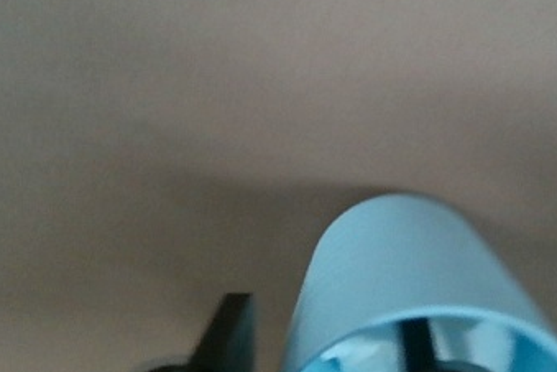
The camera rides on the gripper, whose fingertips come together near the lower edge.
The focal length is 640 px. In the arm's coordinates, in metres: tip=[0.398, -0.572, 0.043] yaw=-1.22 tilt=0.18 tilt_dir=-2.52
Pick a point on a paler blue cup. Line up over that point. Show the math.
Paler blue cup: at (400, 290)
Going straight down, the gripper lands at: (324, 265)
Offset right in the image ≈ 0.018 m
Offset up in the image ≈ 0.031 m, after correcting for the viewing angle (in raw pixels, the point is below the landing spot)
Image right, in the arm's axes = (cos(yaw), sin(yaw)) = (cos(-1.22), sin(-1.22)) = (0.344, -0.939)
Image up, in the arm's axes = (-sin(yaw), cos(yaw)) = (0.939, 0.344)
Move = offset right × image right + offset up × image up = 0.018 × (0.344, -0.939) + 0.031 × (0.939, 0.344) = (0.035, -0.006) m
Target = tip + move = (0.398, -0.572) + (0.035, -0.006) = (0.433, -0.578) m
Distance to move = √(0.035² + (-0.006)²) = 0.036 m
Lined up before moving (within 0.02 m)? 0.036 ≥ 0.02, so no
